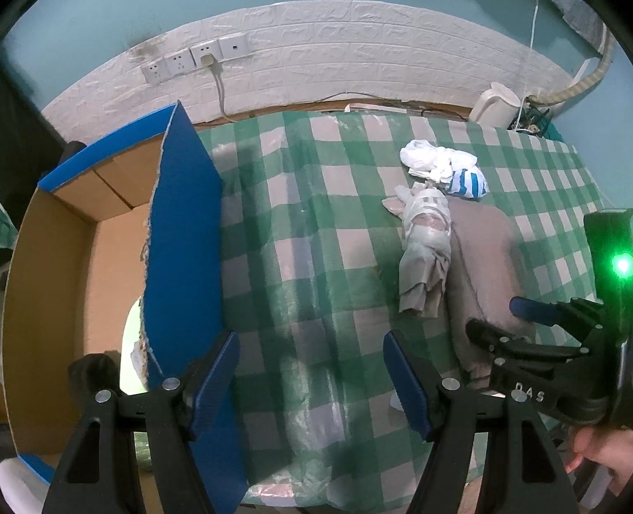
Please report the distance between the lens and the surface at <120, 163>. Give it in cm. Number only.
18.5

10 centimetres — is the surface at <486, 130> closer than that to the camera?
no

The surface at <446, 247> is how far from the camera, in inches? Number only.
7.1

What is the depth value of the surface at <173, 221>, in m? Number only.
0.134

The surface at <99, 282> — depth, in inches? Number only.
8.6

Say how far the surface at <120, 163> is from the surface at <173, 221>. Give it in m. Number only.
0.141

